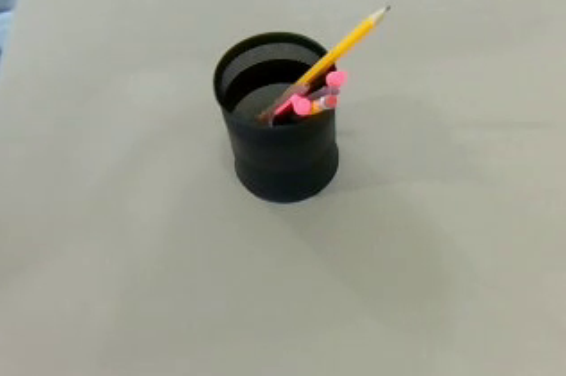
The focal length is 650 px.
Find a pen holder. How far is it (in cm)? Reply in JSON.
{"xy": [283, 160], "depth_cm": 43.7}
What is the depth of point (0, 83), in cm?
59.0
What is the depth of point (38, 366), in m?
0.478
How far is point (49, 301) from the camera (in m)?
0.496
